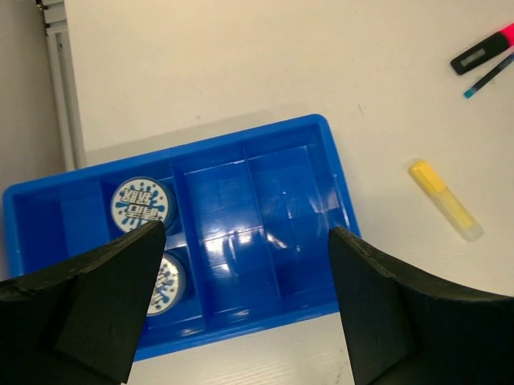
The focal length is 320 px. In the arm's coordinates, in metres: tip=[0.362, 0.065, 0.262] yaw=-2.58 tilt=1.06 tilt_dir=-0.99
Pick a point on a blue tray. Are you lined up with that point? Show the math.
Blue tray: pixel (261, 192)
Spot straight below the gripper: (257, 243)
Offset right in the image ≈ 0.005 m
Offset up in the image ≈ 0.064 m
Image right, in the arm's axes = (cos(yaw), sin(yaw)) = (cos(-2.58), sin(-2.58)) = (-0.846, -0.533)
Image up, in the arm's axes = (-sin(yaw), cos(yaw)) = (0.533, -0.846)
Move = offset right × image right + offset up × image up = 0.005 × (-0.846, -0.533) + 0.064 × (0.533, -0.846) = (0.030, -0.057) m
New position = tip + move = (0.362, 0.065) + (0.030, -0.057) = (0.392, 0.008) m
Distance to move = √(0.030² + (-0.057)²) = 0.064 m
Lined up (within 0.02 m)? 0.064 ≥ 0.02, so no
